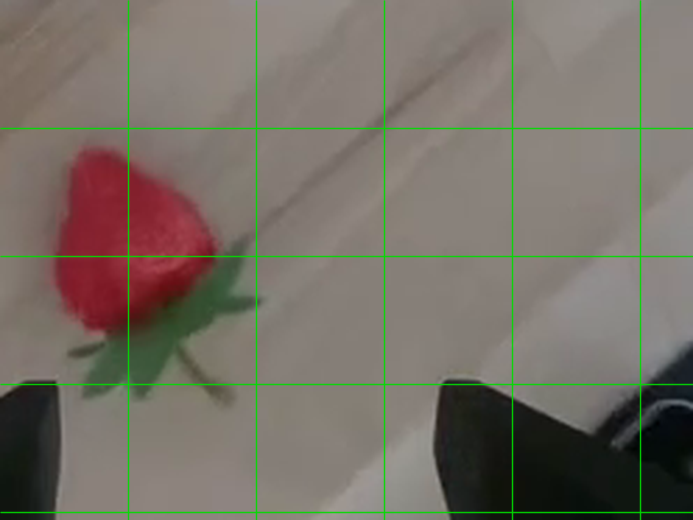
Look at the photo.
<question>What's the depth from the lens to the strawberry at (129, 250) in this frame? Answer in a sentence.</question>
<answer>The strawberry at (129, 250) sits about 15.9 centimetres away.</answer>
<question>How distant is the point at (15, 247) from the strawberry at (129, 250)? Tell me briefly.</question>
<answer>3.0 centimetres</answer>
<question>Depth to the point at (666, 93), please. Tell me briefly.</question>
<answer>Close to 23.6 centimetres.</answer>
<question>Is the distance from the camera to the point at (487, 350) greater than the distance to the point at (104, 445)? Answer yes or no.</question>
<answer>Yes.</answer>
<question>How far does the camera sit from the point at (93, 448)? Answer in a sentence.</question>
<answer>I'd estimate 19.2 centimetres.</answer>
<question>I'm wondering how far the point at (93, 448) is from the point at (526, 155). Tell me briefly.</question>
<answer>Best guess: 12.0 centimetres.</answer>
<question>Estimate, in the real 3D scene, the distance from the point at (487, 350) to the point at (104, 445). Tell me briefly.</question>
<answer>Roughly 9.7 centimetres in a straight line.</answer>
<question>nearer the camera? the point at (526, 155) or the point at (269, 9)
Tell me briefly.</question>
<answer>The point at (269, 9), I think.</answer>
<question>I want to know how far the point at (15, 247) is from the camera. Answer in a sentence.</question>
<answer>That's 17.2 centimetres.</answer>
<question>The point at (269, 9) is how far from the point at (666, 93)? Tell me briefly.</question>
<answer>Somewhere around 10.6 centimetres.</answer>
